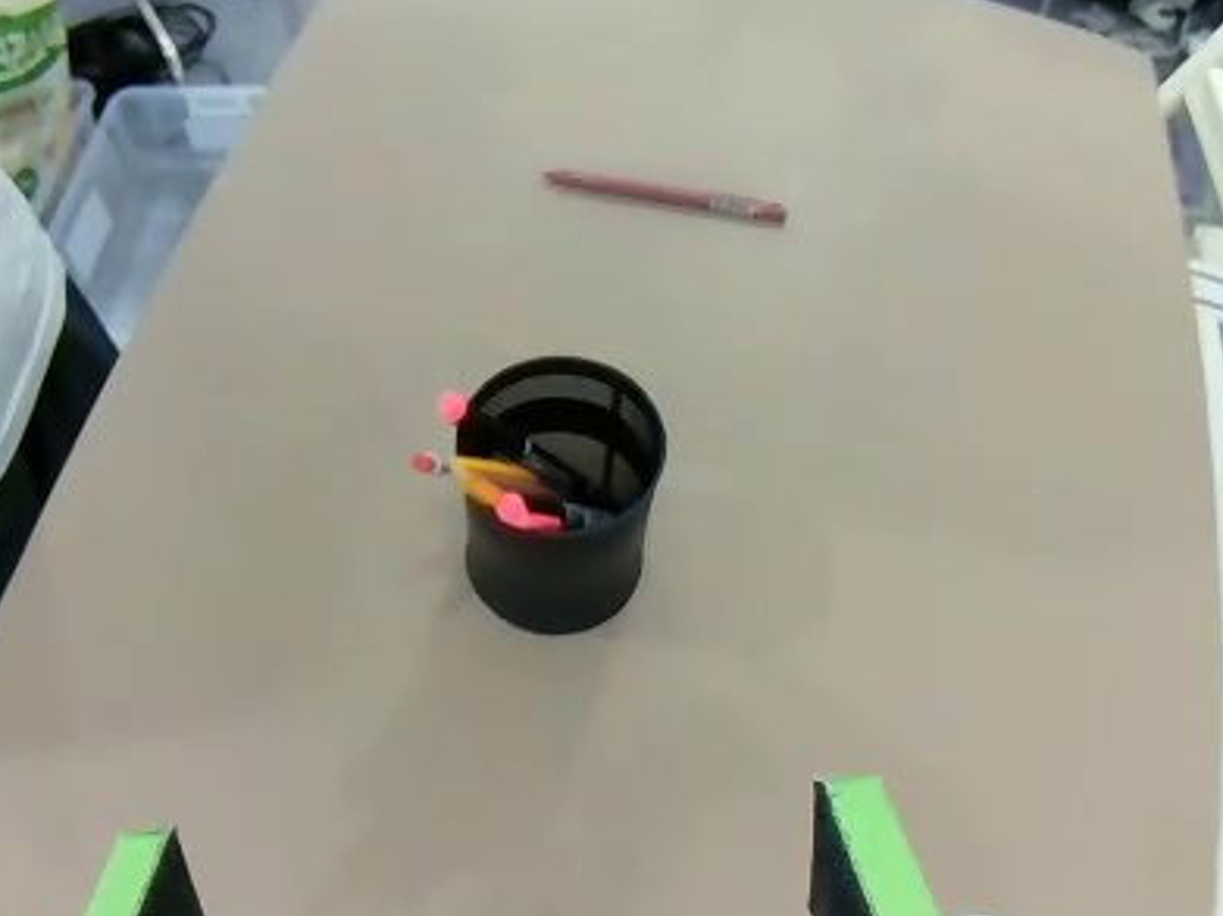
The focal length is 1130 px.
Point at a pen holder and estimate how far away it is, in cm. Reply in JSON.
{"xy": [567, 417], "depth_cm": 48.1}
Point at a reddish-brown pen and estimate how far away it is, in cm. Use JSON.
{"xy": [720, 204], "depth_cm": 62.3}
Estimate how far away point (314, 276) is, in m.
0.61
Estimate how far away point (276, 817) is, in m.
0.47
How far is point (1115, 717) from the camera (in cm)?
48.1
